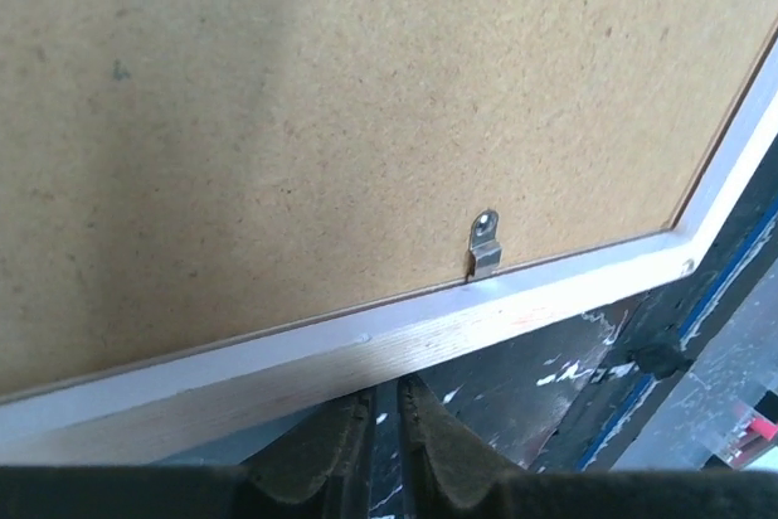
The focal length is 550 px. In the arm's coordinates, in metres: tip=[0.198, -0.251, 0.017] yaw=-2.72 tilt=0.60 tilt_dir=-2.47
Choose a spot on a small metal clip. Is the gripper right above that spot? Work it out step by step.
Small metal clip: pixel (485, 248)
Going straight down, the gripper lands at: (382, 372)
Offset right in the image ≈ 0.027 m
Offset up in the image ≈ 0.034 m
Image right, in the arm's axes = (cos(yaw), sin(yaw)) = (cos(-2.72), sin(-2.72)) = (-0.912, -0.409)
Image up, in the arm's axes = (-sin(yaw), cos(yaw)) = (0.409, -0.912)
Move = offset right × image right + offset up × image up = 0.027 × (-0.912, -0.409) + 0.034 × (0.409, -0.912) = (-0.011, -0.042) m
New position = tip + move = (0.198, -0.251) + (-0.011, -0.042) = (0.187, -0.293) m
Length of the move = √((-0.011)² + (-0.042)²) = 0.043 m
Lined up (within 0.02 m)? 0.043 ≥ 0.02, so no
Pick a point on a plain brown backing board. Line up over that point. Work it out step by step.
Plain brown backing board: pixel (176, 175)
Going straight down, the gripper lands at: (382, 372)
Offset right in the image ≈ -0.039 m
Offset up in the image ≈ 0.072 m
Image right, in the arm's axes = (cos(yaw), sin(yaw)) = (cos(-2.72), sin(-2.72)) = (-0.912, -0.409)
Image up, in the arm's axes = (-sin(yaw), cos(yaw)) = (0.409, -0.912)
Move = offset right × image right + offset up × image up = -0.039 × (-0.912, -0.409) + 0.072 × (0.409, -0.912) = (0.065, -0.050) m
New position = tip + move = (0.198, -0.251) + (0.065, -0.050) = (0.263, -0.301) m
Length of the move = √(0.065² + (-0.050)²) = 0.082 m
Lined up to begin with (within 0.02 m)? 0.082 ≥ 0.02, so no
